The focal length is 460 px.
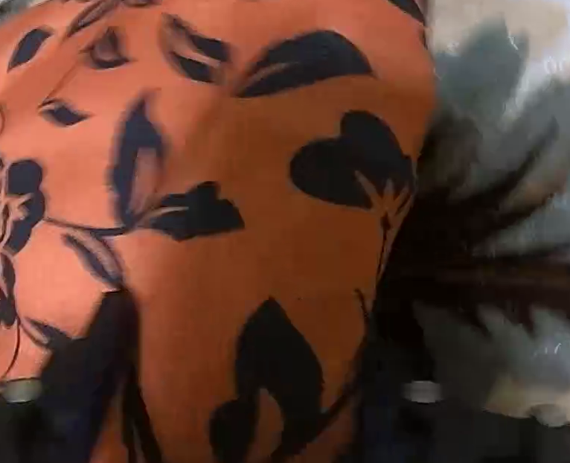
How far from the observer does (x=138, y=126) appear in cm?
11.9

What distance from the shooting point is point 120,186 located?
0.12 metres

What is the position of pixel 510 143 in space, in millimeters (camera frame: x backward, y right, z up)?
(-126, 70, 25)

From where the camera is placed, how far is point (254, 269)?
9.8cm

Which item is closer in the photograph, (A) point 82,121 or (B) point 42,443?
(B) point 42,443

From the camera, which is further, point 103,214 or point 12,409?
point 103,214

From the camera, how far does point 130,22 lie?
0.13 m

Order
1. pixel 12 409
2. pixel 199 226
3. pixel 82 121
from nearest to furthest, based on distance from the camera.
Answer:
pixel 12 409 → pixel 199 226 → pixel 82 121

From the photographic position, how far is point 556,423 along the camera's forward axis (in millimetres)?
73

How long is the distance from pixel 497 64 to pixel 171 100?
104 millimetres

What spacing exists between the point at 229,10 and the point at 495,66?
0.09m

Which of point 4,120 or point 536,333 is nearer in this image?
point 536,333

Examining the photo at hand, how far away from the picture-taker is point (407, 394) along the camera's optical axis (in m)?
0.08

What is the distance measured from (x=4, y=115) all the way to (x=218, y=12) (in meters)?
0.10

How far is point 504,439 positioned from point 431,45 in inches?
4.85

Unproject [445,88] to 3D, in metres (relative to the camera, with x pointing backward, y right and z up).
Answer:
(-0.138, 0.054, 0.045)

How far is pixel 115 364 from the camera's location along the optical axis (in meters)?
0.09

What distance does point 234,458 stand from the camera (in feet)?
0.30

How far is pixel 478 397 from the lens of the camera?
0.385ft

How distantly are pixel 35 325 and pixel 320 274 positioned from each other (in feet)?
0.29

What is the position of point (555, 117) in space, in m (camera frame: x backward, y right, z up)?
(-0.120, 0.084, 0.031)

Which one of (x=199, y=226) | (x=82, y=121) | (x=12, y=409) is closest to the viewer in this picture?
(x=12, y=409)

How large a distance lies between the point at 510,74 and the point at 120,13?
13.1cm
